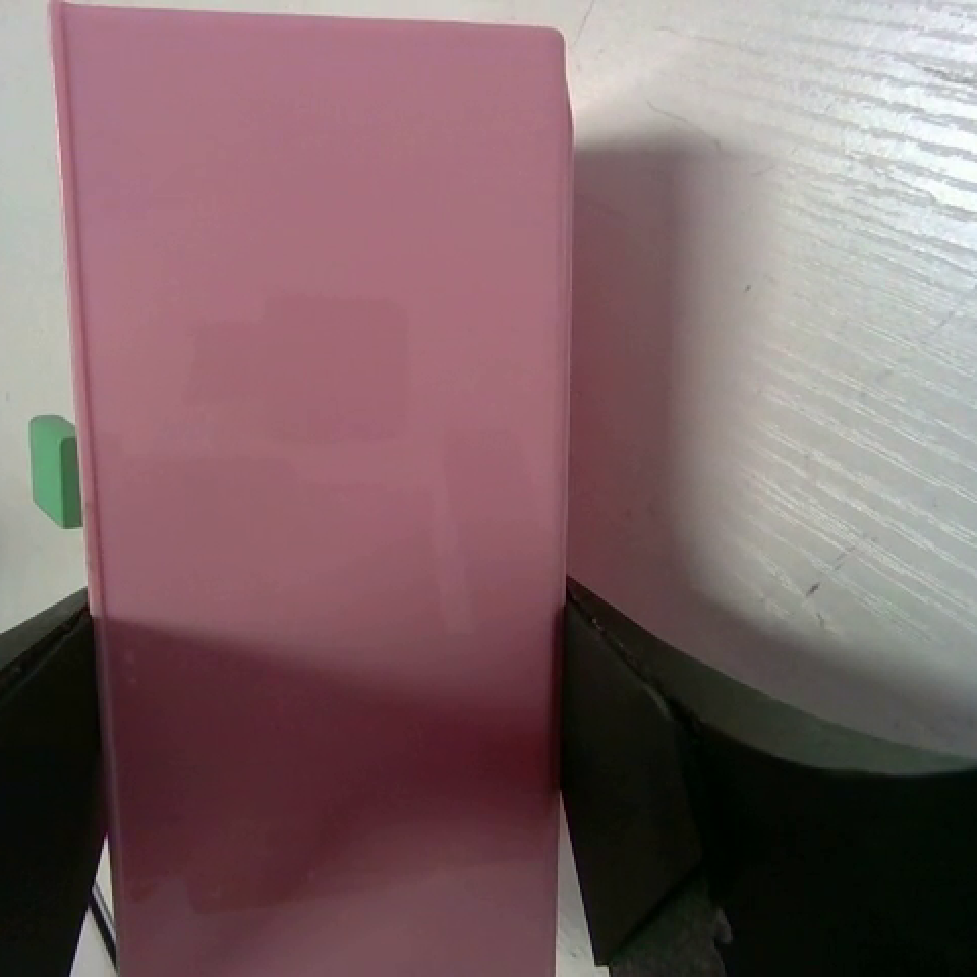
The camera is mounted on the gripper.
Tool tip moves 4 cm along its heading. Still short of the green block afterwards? Yes
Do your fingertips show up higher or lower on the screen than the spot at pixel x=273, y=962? Higher
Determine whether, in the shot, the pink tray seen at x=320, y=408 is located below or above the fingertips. Above
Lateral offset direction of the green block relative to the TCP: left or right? left
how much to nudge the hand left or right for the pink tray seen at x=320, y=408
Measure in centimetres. 0.2 to the left
